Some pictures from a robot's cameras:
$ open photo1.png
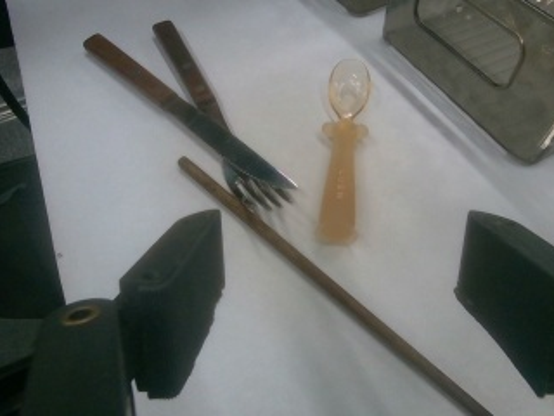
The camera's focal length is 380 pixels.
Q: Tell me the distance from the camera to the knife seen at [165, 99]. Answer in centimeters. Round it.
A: 25
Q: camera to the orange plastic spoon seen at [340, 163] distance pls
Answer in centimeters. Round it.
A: 20
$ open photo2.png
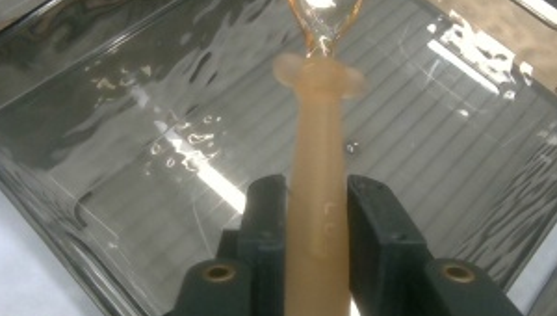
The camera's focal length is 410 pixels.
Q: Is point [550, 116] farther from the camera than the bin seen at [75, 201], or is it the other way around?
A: point [550, 116]
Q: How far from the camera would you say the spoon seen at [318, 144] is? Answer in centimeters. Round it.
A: 9
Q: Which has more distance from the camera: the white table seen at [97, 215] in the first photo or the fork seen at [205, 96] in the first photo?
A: fork
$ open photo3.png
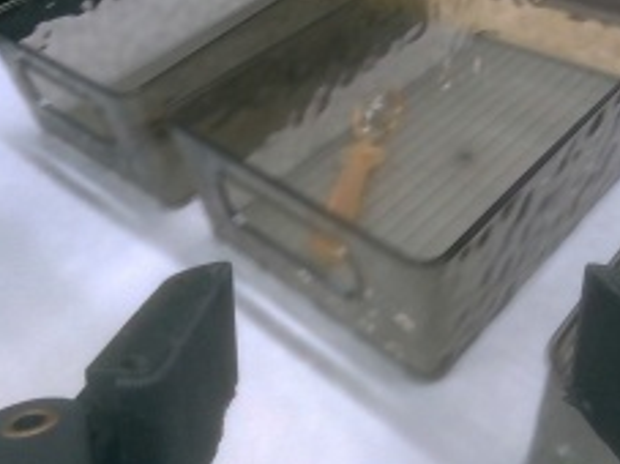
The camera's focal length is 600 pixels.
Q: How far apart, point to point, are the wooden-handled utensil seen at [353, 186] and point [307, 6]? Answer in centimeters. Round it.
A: 11
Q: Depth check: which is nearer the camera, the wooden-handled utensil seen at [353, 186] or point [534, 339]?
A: point [534, 339]
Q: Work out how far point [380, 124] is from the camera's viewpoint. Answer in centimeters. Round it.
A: 36
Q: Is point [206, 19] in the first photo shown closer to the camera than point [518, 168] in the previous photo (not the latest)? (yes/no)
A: No
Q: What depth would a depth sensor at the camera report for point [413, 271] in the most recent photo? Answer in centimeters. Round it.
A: 19
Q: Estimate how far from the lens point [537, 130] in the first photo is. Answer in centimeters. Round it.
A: 19
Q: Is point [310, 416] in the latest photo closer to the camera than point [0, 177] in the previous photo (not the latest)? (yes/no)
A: No
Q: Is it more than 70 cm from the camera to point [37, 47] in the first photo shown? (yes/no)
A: No
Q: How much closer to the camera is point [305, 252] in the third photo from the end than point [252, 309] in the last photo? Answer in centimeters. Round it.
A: 9
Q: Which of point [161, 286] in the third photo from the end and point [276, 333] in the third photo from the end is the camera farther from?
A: point [276, 333] in the third photo from the end
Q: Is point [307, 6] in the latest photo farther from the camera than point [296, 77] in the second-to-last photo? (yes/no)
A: Yes
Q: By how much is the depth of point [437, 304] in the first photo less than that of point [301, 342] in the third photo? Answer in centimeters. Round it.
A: 9
